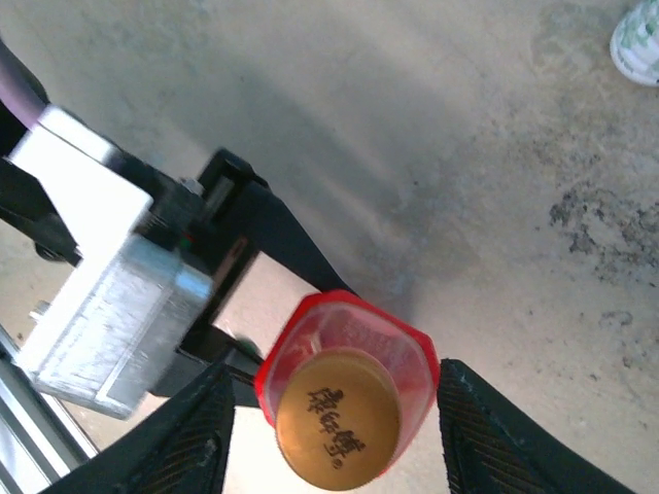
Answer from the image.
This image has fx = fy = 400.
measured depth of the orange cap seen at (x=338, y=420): 0.091 m
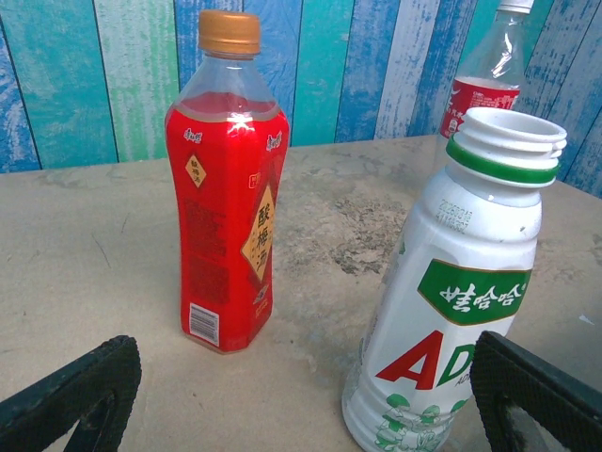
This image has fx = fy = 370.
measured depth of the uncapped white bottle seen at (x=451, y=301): 0.148 m
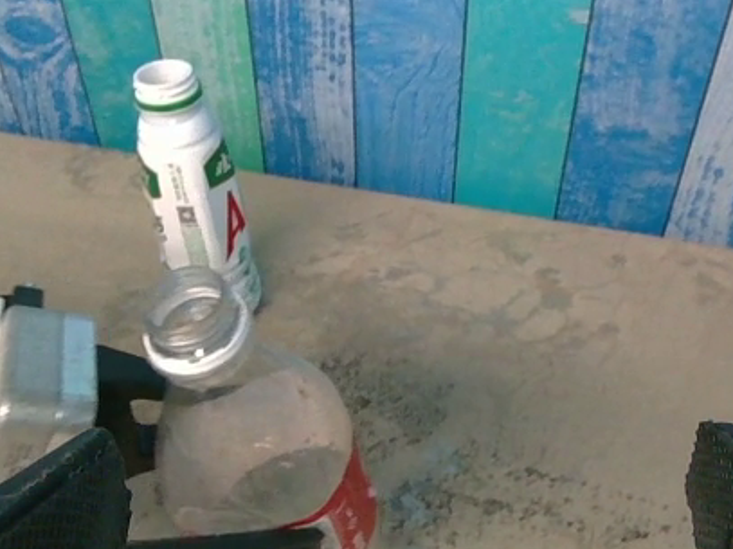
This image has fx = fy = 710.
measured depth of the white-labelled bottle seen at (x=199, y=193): 0.451 m
